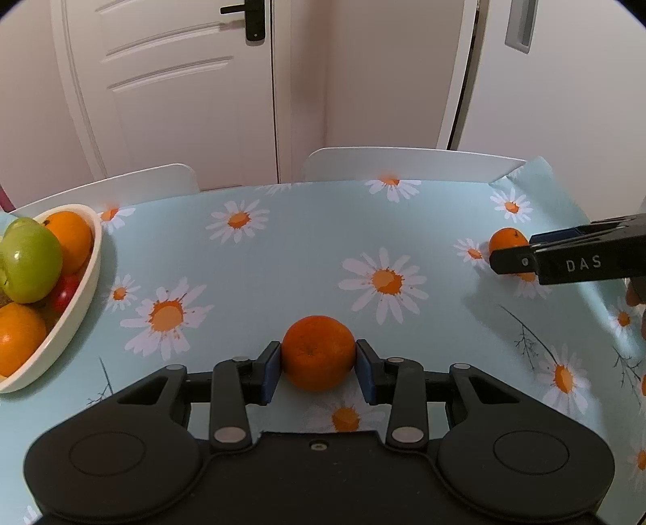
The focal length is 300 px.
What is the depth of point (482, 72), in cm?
26.5
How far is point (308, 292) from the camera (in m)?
0.202
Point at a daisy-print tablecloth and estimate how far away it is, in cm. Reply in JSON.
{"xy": [282, 258], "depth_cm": 22.2}
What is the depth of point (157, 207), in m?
0.257
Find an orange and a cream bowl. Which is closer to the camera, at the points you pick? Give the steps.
Orange: pixel (318, 351), depth: about 13.4 cm
Cream bowl: pixel (87, 282), depth: about 15.8 cm
Depths: 13.4 < 15.8
Answer: orange
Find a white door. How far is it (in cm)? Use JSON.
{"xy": [181, 89], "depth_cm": 84.9}
